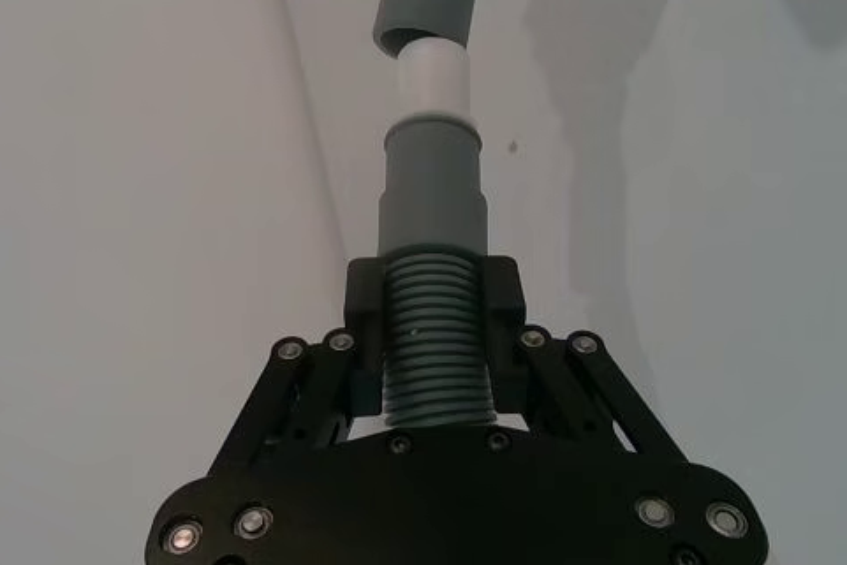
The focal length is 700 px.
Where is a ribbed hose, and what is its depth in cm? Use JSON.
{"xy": [435, 358], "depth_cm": 15.1}
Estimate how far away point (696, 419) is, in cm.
22.8
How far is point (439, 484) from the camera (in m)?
0.11
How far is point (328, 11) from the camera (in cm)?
46.2
